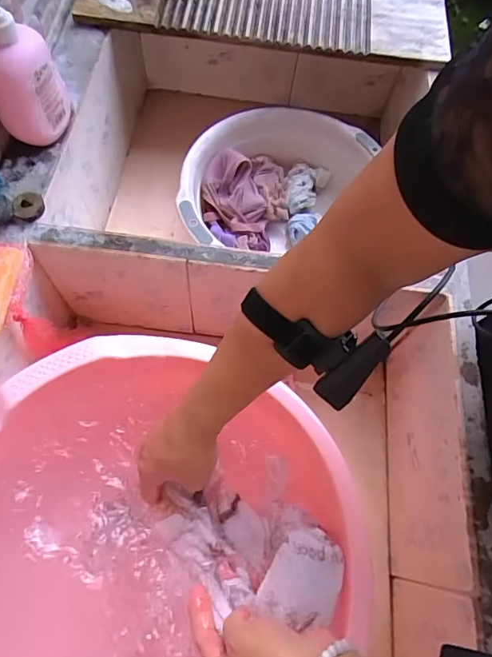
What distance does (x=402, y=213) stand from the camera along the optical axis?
0.273 m

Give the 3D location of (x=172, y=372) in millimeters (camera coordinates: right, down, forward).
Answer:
(-79, 46, 503)

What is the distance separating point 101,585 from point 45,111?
52.5 cm

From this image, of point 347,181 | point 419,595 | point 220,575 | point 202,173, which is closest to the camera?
point 220,575

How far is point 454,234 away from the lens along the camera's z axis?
0.258 metres

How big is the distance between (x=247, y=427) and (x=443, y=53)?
2.183ft

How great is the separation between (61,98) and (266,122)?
339mm

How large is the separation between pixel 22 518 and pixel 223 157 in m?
0.569

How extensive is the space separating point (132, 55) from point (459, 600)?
89.1cm

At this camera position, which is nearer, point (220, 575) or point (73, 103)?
point (220, 575)

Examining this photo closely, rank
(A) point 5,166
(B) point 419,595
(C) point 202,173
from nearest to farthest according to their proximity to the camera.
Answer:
(B) point 419,595 < (A) point 5,166 < (C) point 202,173

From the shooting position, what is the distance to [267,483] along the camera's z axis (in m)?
0.493

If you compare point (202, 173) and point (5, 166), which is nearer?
point (5, 166)

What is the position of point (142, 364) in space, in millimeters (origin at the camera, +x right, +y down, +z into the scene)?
(-112, 39, 502)

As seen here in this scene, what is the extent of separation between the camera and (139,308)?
2.138ft

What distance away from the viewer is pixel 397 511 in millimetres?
595

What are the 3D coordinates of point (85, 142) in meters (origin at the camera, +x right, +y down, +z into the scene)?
(-0.235, -0.274, 0.664)

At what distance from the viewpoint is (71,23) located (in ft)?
2.256

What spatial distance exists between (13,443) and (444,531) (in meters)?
0.442

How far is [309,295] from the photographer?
327mm

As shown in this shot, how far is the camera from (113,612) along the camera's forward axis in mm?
417

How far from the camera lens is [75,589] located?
0.426 m

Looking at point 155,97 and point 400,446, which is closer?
point 400,446
